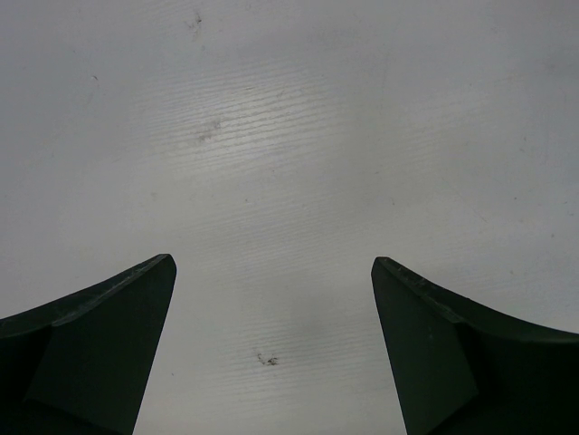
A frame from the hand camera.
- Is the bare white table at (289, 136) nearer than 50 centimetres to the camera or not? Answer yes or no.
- yes
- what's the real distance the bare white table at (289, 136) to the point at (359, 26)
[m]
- approximately 0.096 metres
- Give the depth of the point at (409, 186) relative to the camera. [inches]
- approximately 10.5 inches
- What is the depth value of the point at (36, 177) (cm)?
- approximately 29.3 centimetres
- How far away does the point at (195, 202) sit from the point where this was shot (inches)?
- approximately 11.1 inches
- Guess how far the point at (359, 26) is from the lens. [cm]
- approximately 26.3 centimetres
